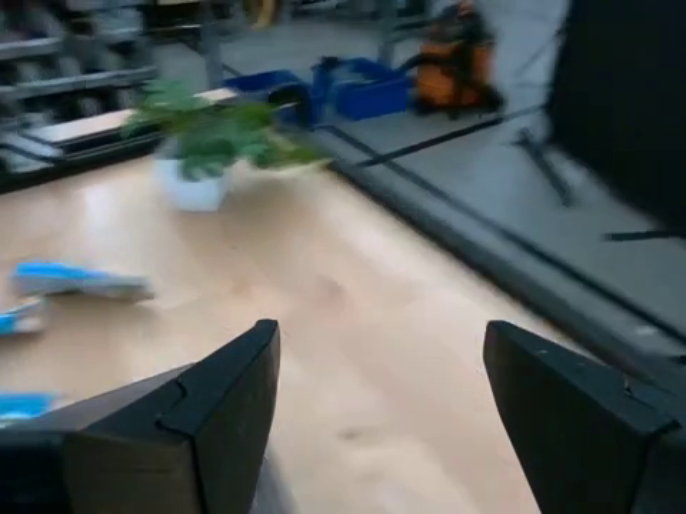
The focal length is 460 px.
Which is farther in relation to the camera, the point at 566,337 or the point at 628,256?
the point at 628,256

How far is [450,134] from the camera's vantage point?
2.524m

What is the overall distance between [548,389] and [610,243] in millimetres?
1973

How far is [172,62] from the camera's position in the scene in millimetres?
3072

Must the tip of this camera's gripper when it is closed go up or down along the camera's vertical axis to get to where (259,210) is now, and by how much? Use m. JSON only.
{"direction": "up", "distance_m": 0.070}

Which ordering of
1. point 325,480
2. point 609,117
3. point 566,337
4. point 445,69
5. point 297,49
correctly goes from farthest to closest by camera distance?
1. point 297,49
2. point 445,69
3. point 609,117
4. point 566,337
5. point 325,480

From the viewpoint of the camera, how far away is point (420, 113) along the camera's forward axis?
2748mm

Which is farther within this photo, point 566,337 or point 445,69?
point 445,69

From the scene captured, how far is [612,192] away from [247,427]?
7.665 ft

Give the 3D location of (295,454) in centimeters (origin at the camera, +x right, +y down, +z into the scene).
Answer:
(-3.1, 12.6, 29.4)

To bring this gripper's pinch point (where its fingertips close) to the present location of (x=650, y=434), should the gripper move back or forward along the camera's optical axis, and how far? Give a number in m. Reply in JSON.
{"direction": "back", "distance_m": 0.051}

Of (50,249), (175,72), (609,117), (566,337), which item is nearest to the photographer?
(566,337)

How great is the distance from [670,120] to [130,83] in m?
2.172

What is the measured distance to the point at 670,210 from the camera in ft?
5.904

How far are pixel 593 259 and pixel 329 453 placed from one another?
169.6 centimetres

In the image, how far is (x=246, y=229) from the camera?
19.14 inches

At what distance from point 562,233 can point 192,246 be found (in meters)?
1.708

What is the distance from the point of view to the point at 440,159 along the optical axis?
2305 mm

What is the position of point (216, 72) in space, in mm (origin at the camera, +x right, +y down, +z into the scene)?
(-688, -1004, 2498)

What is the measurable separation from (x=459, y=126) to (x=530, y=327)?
242.0 centimetres

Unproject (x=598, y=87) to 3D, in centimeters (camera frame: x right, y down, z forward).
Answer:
(110.8, -73.7, 201.1)

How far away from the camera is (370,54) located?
10.649 ft

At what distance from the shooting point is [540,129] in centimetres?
259.5

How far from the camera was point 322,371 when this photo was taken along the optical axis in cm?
34.5

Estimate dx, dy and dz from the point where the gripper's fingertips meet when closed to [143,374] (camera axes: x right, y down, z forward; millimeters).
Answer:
(-159, 69, 233)

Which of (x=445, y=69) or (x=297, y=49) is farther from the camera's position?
(x=297, y=49)

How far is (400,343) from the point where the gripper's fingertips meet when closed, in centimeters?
26.4
